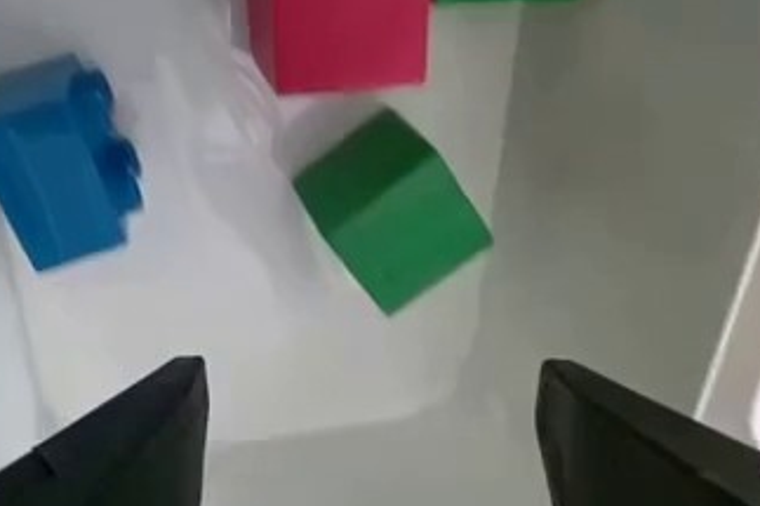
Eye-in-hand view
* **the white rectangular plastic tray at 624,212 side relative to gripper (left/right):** Right.
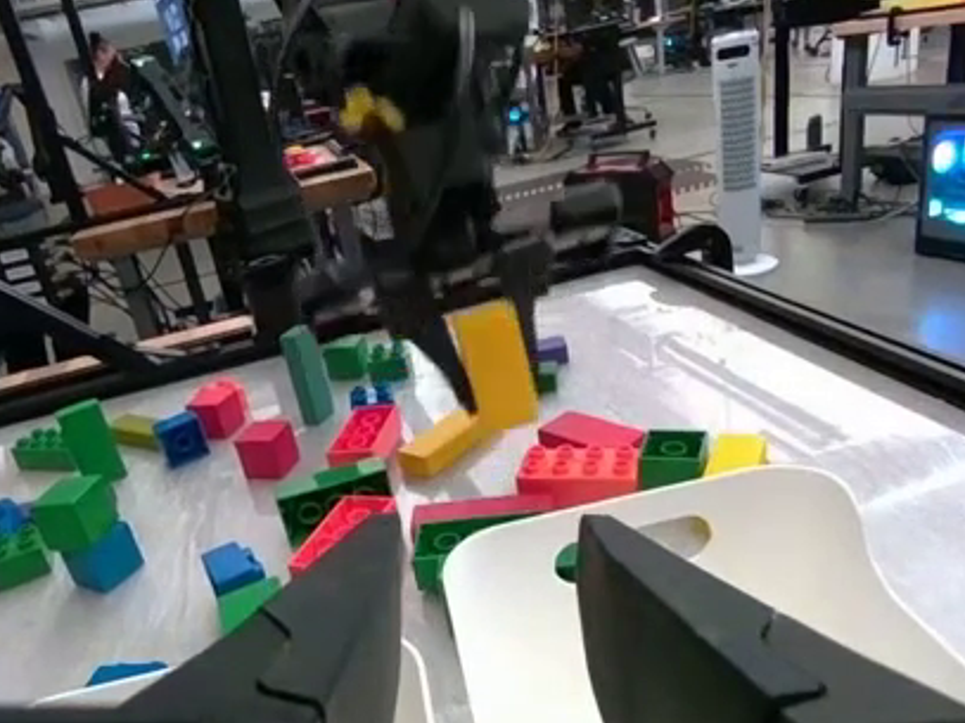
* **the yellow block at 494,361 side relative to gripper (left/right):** Right.
